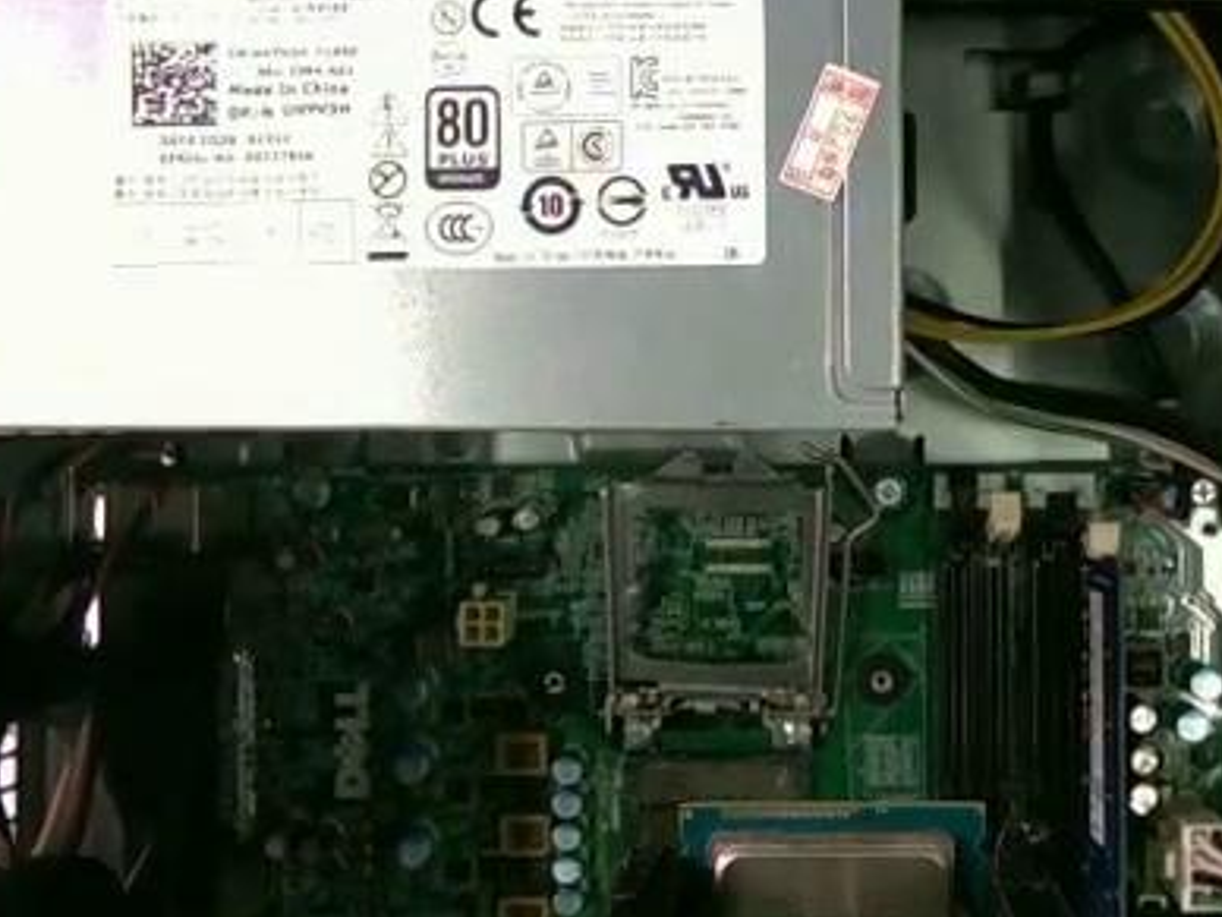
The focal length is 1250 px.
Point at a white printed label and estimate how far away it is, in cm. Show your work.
Position in the image: (451, 89)
Edge pixels: (115, 94), (764, 85)
Size in pixels = √((764 − 115)² + (94 − 85)²) = 649 px
Physical size ≈ 7.6 cm
Depth = focal length × physical size ÷ size in pixels = 1250 × 7.6 ÷ 649 = 14.6 cm
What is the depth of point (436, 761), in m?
0.284
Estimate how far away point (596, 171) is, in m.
0.146
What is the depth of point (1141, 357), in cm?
29.4
